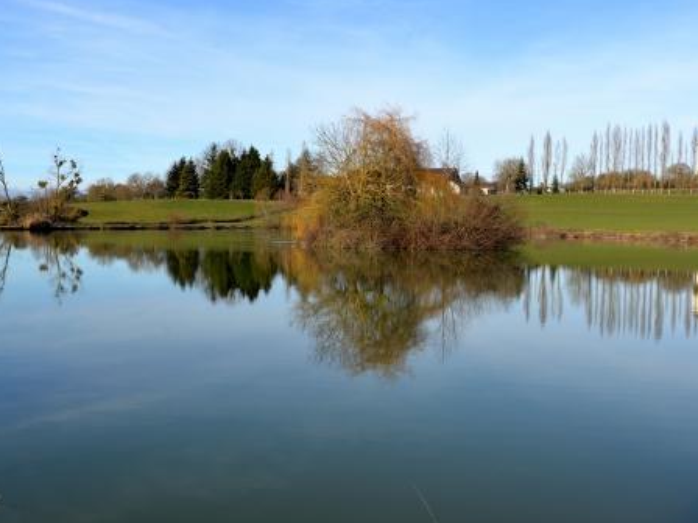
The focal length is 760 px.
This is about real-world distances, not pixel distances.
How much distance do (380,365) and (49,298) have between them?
439 inches

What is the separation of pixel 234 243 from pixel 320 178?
9.28 m

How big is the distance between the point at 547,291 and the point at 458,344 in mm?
8895

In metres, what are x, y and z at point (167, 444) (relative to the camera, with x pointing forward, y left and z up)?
(7.66, 1.81, -1.83)

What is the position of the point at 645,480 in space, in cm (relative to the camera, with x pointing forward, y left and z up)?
(663, -266, -196)

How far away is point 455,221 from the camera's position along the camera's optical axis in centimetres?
3711

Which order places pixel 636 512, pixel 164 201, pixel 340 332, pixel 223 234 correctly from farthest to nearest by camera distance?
pixel 164 201, pixel 223 234, pixel 340 332, pixel 636 512

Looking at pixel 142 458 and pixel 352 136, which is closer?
pixel 142 458

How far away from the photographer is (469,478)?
6.62 metres

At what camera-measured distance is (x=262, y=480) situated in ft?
21.7

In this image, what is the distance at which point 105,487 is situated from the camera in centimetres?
644

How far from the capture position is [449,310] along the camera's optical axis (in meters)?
17.1

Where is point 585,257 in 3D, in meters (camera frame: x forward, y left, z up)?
(34.86, -11.00, 0.19)

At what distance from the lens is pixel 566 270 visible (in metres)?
28.2

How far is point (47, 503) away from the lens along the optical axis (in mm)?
6109

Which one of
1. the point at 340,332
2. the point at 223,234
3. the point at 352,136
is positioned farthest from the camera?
the point at 223,234

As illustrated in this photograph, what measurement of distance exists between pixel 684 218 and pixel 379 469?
57753 mm

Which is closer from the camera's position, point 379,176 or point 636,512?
point 636,512

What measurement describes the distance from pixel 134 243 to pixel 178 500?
38.7m

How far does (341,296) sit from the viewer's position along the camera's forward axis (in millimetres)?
19294

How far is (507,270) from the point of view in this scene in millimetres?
27531

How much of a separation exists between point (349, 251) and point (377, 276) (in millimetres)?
11485

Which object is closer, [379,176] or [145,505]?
[145,505]
